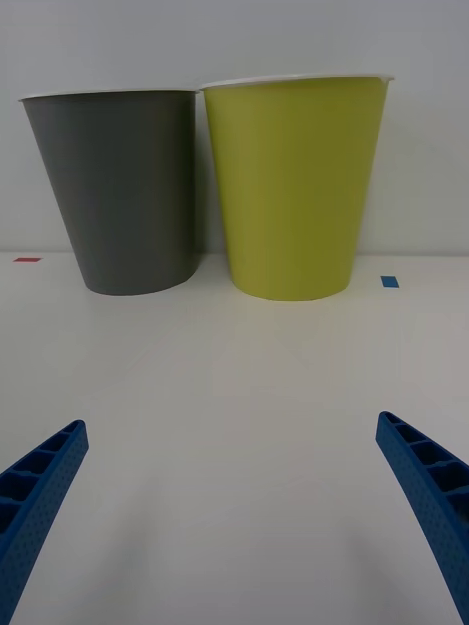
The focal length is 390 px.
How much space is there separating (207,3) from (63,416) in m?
0.489

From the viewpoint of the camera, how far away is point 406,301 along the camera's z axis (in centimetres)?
45.0

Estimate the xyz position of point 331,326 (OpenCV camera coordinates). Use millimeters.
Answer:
(101, 15, 408)

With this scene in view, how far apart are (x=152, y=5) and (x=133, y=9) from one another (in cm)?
2.5

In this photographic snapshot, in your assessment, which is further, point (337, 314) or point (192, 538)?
point (337, 314)

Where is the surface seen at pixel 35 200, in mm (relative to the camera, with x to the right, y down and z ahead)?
(-320, -181, 626)

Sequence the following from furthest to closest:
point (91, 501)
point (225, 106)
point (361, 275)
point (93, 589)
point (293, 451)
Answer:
point (361, 275), point (225, 106), point (293, 451), point (91, 501), point (93, 589)

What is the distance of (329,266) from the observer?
1.485 ft

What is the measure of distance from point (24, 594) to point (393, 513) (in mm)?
195

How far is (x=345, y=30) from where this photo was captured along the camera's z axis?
46.3 cm

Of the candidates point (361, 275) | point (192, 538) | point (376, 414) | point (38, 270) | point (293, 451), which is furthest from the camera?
point (38, 270)

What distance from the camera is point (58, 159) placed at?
42.0 cm

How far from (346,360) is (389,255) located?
30.1 cm

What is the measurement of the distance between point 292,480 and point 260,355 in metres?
0.141

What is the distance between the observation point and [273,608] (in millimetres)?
178

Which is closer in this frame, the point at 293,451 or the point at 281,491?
the point at 281,491

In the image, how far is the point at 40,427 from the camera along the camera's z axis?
0.291 meters

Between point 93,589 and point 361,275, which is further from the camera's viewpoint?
point 361,275

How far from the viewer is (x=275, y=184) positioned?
400 millimetres

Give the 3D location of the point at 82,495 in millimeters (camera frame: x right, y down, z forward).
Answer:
(-92, 111, 236)

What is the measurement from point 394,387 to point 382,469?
89 millimetres

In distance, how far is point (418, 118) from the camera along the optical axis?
1.637ft

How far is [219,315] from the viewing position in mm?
440
